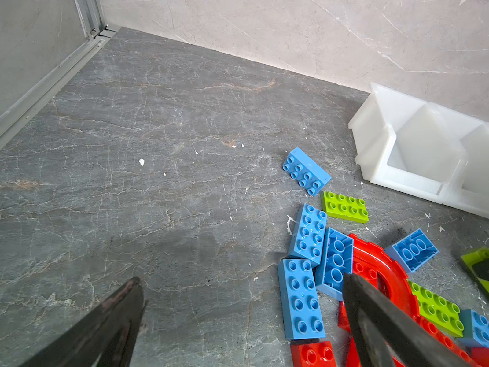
What's the minimum gripper opening that fits around the lime green studded plastic brick at 342,207?
Answer: About 0.034 meters.
What's the grasp width for the blue brick at 302,314?
Answer: Roughly 0.035 meters.
I'm curious how long the lime green studded plastic brick at 342,207 is.
Answer: 0.067 meters or so.
